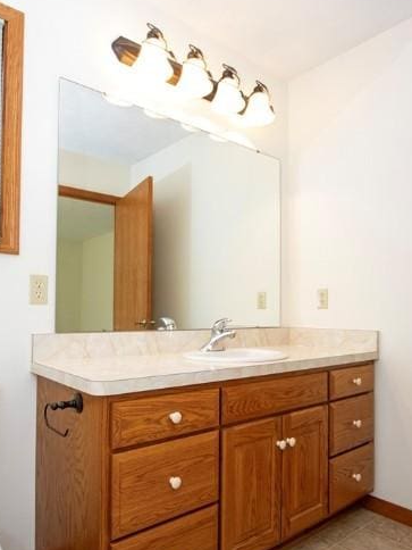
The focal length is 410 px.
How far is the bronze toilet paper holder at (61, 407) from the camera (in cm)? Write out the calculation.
Edges: (79, 392), (60, 437)
Real size ≈ 14.3 cm
Size in the image = √((79 - 60)² + (437 - 392)²) = 49 px
Distance = focal length × real size / size in the image = 410 × 14.3 / 49 = 119.7 cm
